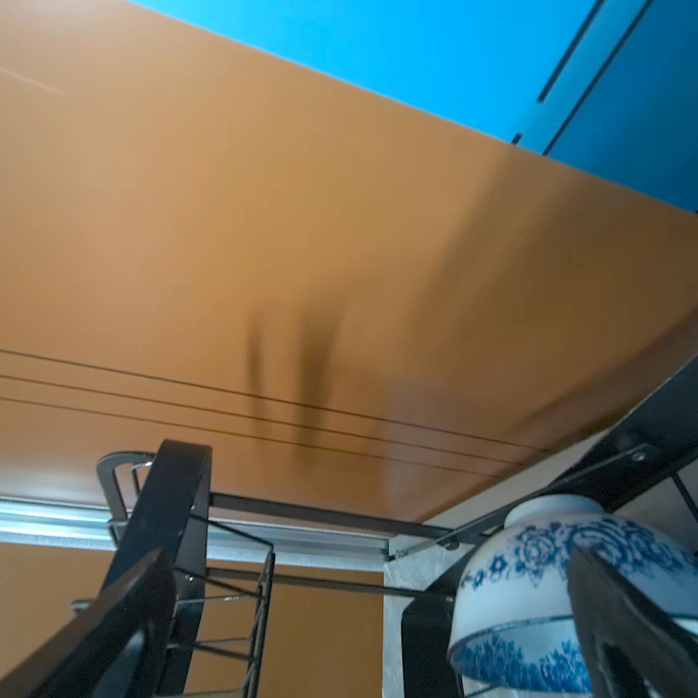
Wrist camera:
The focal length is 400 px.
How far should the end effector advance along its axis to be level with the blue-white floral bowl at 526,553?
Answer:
About 59 mm.
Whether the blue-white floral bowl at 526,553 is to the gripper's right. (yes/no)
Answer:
Yes.
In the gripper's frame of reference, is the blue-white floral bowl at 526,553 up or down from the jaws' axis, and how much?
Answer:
Down 75 mm.
